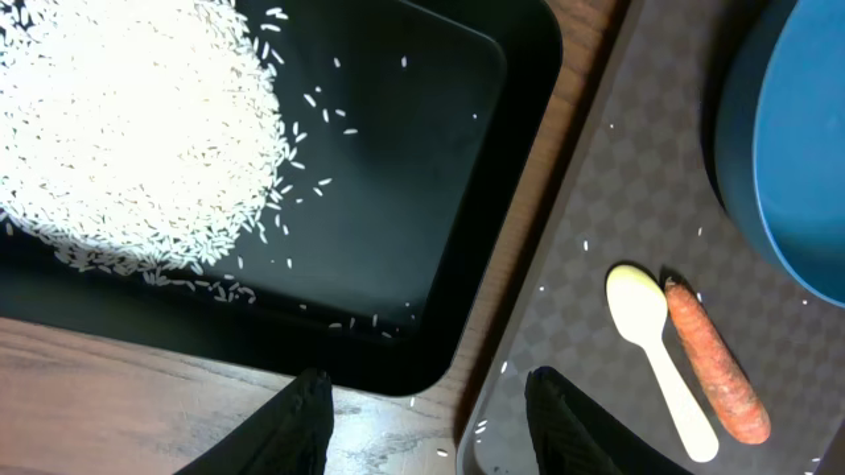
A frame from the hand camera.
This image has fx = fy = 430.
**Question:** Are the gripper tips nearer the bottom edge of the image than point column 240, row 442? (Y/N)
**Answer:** N

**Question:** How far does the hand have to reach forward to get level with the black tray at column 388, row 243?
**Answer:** Approx. 5.1 inches

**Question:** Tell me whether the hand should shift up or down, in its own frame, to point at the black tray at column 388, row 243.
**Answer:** Down

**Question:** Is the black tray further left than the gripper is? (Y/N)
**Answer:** Y

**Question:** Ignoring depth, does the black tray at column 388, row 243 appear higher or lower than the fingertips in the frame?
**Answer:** Higher

